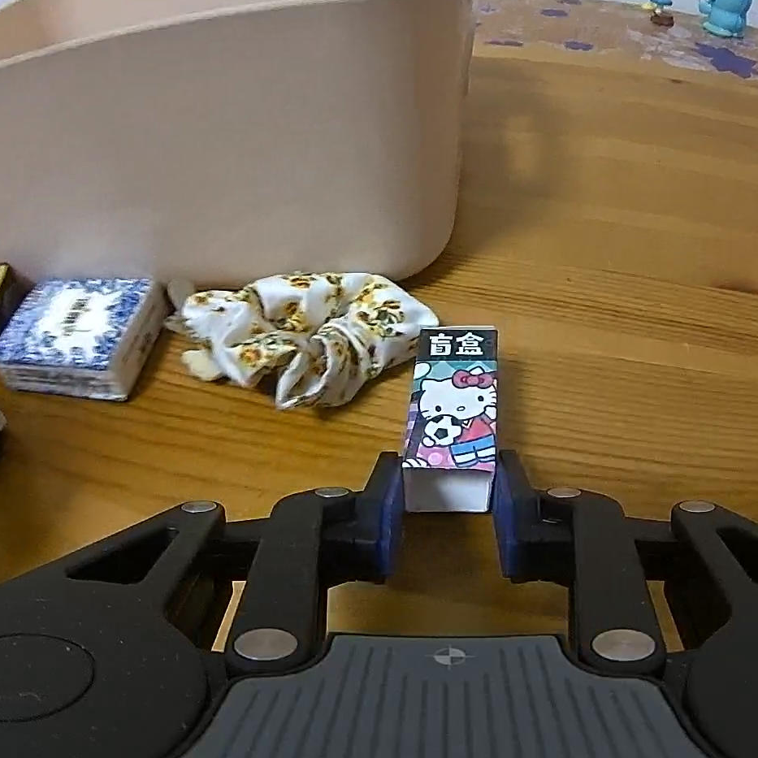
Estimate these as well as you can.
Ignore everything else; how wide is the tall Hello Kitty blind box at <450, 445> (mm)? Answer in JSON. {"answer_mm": 21}
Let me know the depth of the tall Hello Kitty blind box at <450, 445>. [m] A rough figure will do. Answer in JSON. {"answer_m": 0.14}
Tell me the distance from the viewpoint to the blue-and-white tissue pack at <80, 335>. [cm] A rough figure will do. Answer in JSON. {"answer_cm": 19}
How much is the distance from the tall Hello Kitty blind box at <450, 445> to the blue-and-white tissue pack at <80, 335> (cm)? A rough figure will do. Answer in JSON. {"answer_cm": 15}
